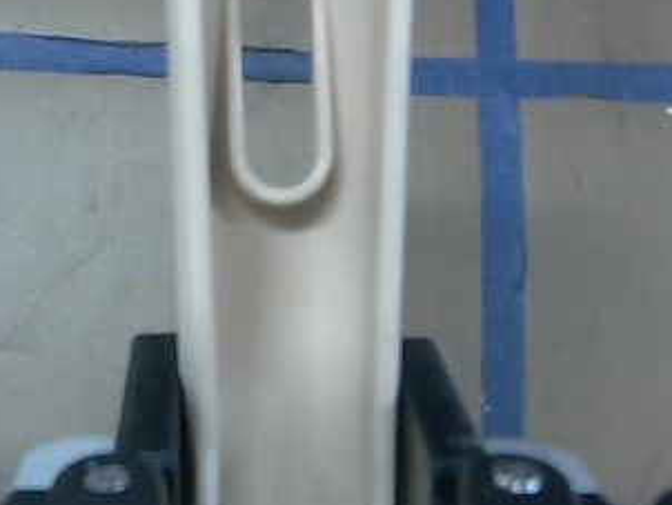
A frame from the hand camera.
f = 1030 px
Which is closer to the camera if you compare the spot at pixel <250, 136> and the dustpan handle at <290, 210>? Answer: Closer: the dustpan handle at <290, 210>
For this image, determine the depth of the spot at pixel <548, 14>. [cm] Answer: 27.1 cm, roughly.
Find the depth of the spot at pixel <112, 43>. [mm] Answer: It's 260 mm away.
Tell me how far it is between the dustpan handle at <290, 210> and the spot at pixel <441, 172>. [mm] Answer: Estimated: 105 mm.
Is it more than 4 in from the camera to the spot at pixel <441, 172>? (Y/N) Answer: Y.
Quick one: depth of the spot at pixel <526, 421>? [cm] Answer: About 24.9 cm.
